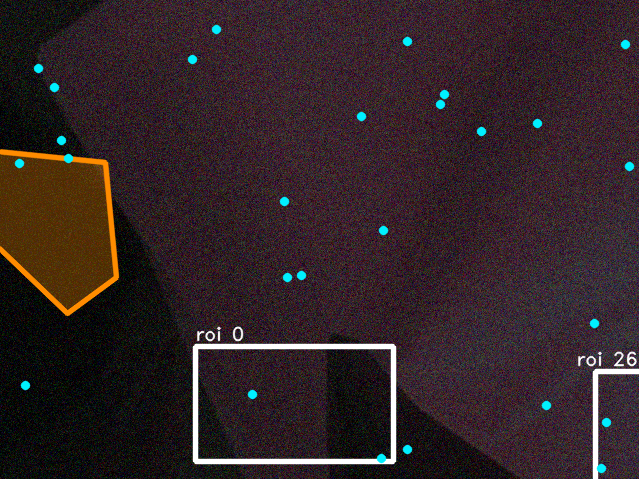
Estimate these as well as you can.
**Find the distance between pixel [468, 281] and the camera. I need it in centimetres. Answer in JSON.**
{"estimate_cm": 19.7}

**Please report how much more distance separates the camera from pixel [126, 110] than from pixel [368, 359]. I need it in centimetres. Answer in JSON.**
{"estimate_cm": 7.5}

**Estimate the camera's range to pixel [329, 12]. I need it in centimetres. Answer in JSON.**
{"estimate_cm": 19.4}

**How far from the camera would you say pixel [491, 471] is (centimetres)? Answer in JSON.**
{"estimate_cm": 9.2}

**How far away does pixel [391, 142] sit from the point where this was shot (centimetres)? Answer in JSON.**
{"estimate_cm": 19.6}

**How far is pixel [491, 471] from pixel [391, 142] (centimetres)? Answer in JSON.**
{"estimate_cm": 11.4}

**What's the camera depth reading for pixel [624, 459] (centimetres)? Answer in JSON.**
{"estimate_cm": 19.5}

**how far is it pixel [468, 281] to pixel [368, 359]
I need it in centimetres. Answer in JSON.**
{"estimate_cm": 6.9}

